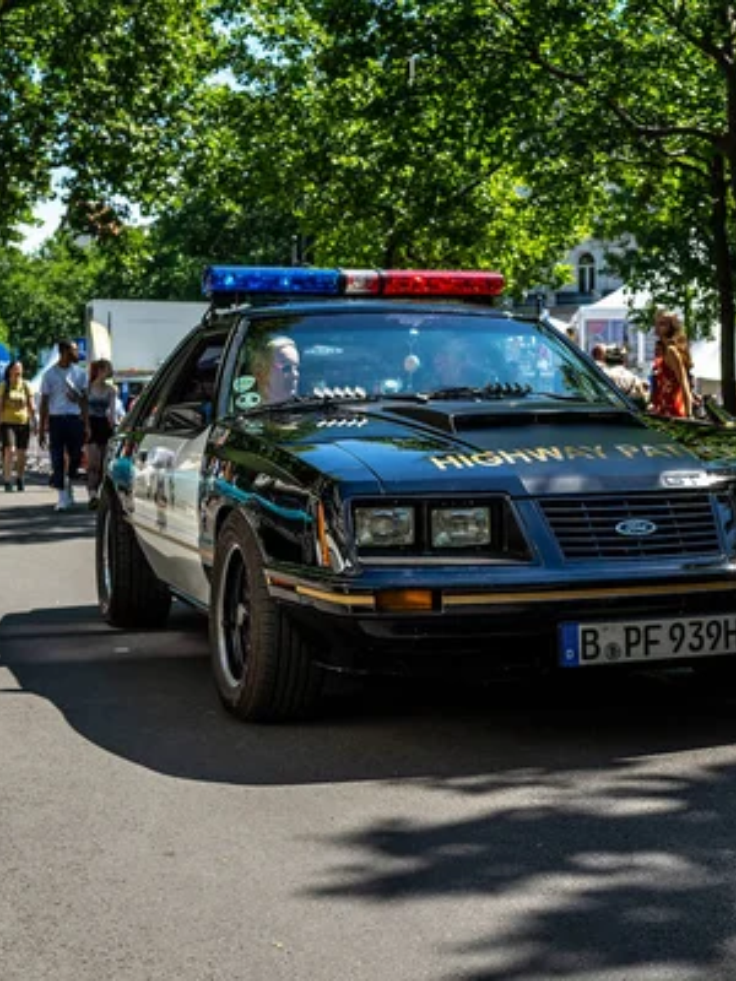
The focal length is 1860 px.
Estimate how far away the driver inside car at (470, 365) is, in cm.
732.0
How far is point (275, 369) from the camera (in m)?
7.246
